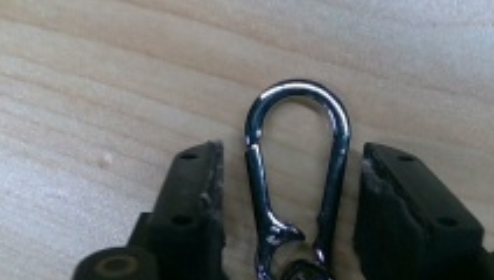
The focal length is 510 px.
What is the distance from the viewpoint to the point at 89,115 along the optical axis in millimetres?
111

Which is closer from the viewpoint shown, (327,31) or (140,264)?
(140,264)

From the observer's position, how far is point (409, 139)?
108 millimetres

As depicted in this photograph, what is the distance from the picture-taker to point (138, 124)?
0.11 metres

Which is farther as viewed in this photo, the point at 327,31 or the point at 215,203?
the point at 327,31

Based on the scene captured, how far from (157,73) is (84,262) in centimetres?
5.1

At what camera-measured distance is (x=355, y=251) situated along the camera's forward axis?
0.358ft

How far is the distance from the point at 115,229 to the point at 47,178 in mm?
19

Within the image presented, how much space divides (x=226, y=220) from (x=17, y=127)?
5.0cm

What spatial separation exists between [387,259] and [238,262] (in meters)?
0.04

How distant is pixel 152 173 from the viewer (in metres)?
0.11

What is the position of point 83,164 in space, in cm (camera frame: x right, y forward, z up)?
(-3.6, 11.2, -0.5)

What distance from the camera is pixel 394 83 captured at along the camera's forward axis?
10.7cm

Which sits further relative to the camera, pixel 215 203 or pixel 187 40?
pixel 187 40

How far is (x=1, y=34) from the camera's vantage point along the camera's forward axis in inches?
4.37

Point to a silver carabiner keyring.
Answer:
[297, 180]

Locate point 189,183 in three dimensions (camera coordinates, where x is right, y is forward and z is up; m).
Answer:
(-0.009, 0.081, -0.007)

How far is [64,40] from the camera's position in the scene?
0.11 metres
